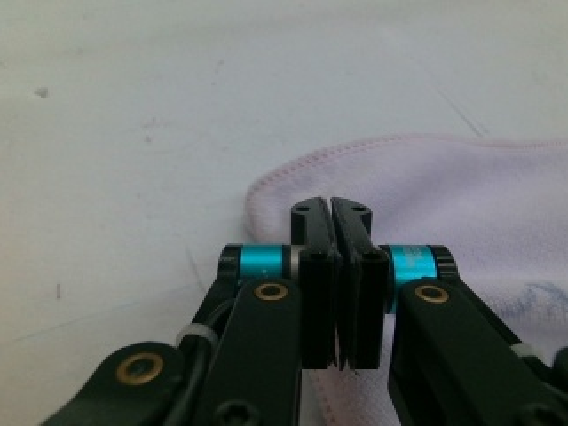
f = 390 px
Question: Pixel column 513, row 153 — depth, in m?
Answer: 0.177

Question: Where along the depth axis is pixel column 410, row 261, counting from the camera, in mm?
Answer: 84

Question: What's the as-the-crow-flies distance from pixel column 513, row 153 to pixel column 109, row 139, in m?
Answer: 0.182

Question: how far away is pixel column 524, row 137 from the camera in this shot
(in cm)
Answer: 18.9

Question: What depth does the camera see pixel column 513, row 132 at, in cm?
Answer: 19.0

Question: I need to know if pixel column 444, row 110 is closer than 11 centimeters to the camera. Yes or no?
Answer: no

